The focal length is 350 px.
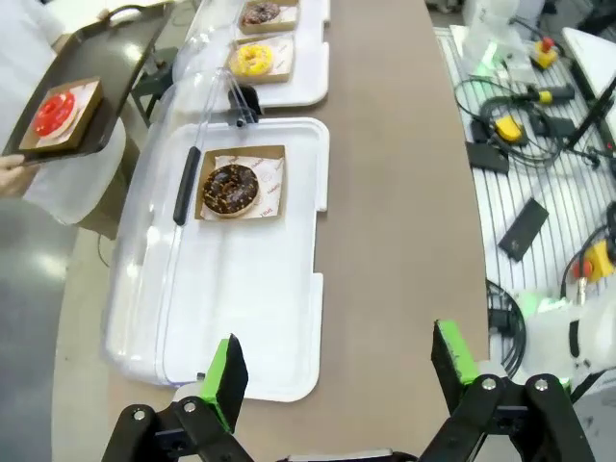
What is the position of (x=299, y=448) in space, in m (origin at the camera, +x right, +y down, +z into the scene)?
(-0.009, 0.296, 0.425)

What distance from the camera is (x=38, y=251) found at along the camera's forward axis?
5.497 feet

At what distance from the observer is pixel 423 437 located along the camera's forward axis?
1.351ft

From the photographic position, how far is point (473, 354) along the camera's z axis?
445 mm

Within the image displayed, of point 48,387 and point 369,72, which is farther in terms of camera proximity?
point 48,387

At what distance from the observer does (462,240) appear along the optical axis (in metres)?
0.507

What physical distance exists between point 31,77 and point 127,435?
2.605 ft

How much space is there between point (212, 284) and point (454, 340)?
17.74 inches

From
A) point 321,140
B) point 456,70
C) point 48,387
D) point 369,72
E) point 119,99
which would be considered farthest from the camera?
point 48,387

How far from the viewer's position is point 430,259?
0.503 m

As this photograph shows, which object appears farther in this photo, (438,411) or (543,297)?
(543,297)

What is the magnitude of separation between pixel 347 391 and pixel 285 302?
155 millimetres

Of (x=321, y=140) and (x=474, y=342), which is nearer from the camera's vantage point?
(x=474, y=342)

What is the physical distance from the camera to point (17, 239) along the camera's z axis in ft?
5.698

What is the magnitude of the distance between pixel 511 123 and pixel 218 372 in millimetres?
841

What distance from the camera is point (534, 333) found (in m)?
0.517

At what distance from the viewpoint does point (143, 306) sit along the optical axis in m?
0.337

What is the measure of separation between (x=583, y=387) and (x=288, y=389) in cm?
52.8

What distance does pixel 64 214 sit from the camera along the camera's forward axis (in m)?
0.751

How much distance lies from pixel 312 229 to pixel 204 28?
1.271 ft

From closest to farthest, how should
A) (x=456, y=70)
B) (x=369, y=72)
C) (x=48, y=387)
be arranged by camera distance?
(x=369, y=72), (x=456, y=70), (x=48, y=387)

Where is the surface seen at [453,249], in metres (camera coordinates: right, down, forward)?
(0.226, 0.022, 0.503)

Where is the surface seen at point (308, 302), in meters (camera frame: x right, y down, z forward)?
(0.003, 0.093, 0.480)
